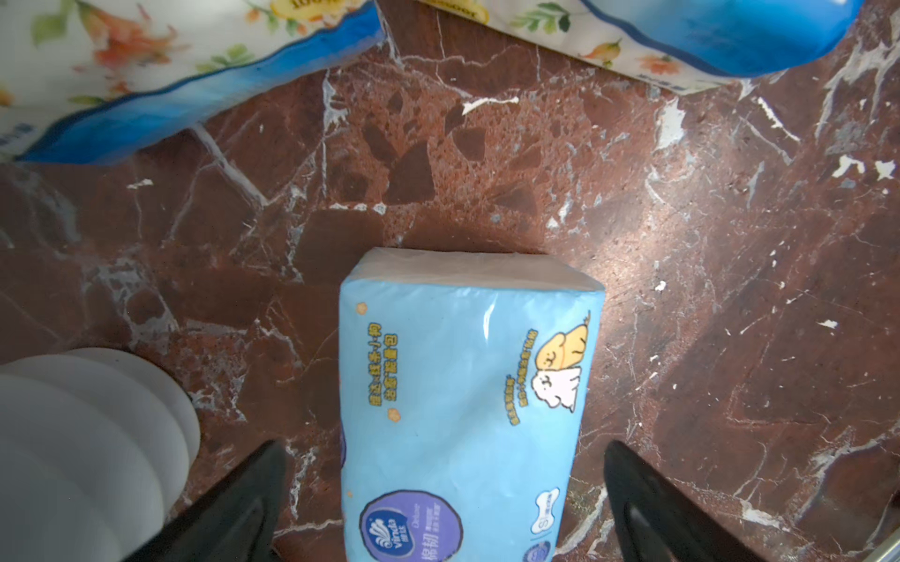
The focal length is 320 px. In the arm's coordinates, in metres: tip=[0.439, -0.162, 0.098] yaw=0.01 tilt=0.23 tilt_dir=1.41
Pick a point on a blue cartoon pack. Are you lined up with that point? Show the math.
Blue cartoon pack: at (470, 332)
Spot straight below the gripper: (446, 410)
Error right in the picture ≈ 0.009 m
Error up in the picture ≈ 0.029 m
Picture right, in the arm's axes = (cos(yaw), sin(yaw)) = (cos(0.01), sin(0.01)) = (1.000, 0.010)
Picture up, in the arm's axes = (-sin(yaw), cos(yaw)) = (-0.010, 1.000)
Move = error right * picture right + error up * picture up = 0.009 * (1.000, 0.010) + 0.029 * (-0.010, 1.000) = (0.009, 0.029) m
New position = tip + move = (0.439, -0.162) + (0.009, 0.029) = (0.448, -0.133) m
Distance to move = sqrt(0.009^2 + 0.029^2) = 0.030 m
Lined up (within 0.02 m)? 0.030 >= 0.02, so no
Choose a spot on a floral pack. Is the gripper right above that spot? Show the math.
Floral pack: at (117, 71)
Spot straight below the gripper: (446, 410)
Error right in the picture ≈ -0.088 m
Error up in the picture ≈ 0.104 m
Picture right, in the arm's axes = (cos(yaw), sin(yaw)) = (cos(0.01), sin(0.01)) = (1.000, 0.010)
Picture up, in the arm's axes = (-sin(yaw), cos(yaw)) = (-0.010, 1.000)
Move = error right * picture right + error up * picture up = -0.088 * (1.000, 0.010) + 0.104 * (-0.010, 1.000) = (-0.089, 0.103) m
New position = tip + move = (0.439, -0.162) + (-0.089, 0.103) = (0.350, -0.059) m
Distance to move = sqrt((-0.089)^2 + 0.103^2) = 0.136 m
Lined up (within 0.02 m)? 0.136 >= 0.02, so no
